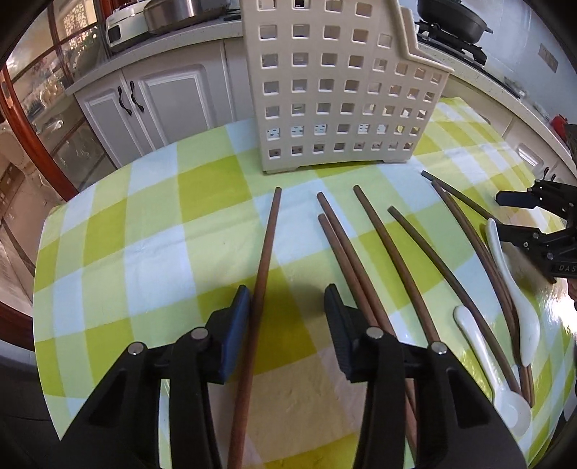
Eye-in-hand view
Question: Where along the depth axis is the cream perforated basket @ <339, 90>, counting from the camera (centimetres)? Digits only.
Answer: 11.4

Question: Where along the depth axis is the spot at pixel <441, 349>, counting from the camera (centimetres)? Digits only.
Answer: 6.1

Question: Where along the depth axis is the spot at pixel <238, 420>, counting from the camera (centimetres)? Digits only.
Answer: 9.2

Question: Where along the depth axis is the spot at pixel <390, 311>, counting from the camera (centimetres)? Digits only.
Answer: 12.2

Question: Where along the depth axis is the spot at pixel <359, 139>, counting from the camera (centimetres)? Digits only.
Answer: 15.4

